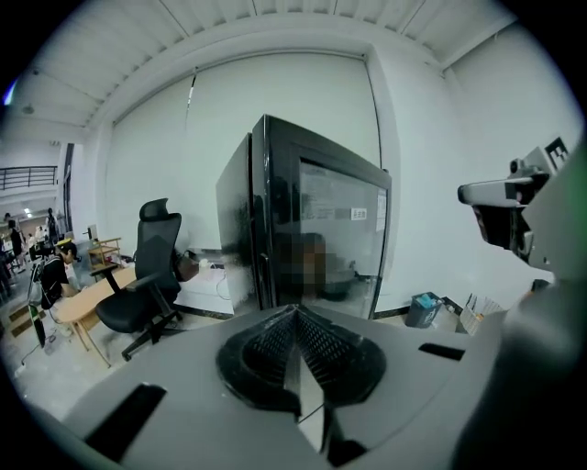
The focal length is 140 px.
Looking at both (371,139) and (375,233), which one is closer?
(375,233)

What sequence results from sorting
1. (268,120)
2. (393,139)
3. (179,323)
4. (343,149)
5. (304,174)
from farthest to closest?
(179,323), (393,139), (343,149), (304,174), (268,120)

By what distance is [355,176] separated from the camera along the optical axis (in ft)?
0.694

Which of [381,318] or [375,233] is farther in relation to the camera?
[381,318]

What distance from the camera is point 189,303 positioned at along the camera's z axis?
3.411 feet

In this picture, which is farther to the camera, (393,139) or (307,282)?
(393,139)

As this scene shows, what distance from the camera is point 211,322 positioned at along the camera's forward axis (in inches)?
39.89

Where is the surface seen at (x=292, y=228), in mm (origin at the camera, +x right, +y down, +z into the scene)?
(-1, -8, 147)

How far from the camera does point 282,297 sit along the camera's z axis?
0.153m

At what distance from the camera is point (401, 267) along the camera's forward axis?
0.918 metres

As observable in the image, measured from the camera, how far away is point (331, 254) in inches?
7.84

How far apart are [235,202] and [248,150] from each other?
0.078 meters

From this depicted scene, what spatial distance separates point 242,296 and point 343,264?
18.1cm

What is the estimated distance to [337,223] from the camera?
0.199 m

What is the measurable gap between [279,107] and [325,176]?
1217mm

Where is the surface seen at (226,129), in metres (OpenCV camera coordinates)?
(-0.562, -0.891, 0.933)

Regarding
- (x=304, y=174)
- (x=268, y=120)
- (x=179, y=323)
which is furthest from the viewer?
(x=179, y=323)

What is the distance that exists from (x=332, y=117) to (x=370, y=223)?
1.144 m

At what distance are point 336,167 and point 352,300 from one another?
0.273m

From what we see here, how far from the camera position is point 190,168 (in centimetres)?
100.4

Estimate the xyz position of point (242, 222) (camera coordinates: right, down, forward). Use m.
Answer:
(-0.061, -0.016, 0.162)

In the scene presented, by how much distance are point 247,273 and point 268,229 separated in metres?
0.080

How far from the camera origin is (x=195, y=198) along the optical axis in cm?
106.5
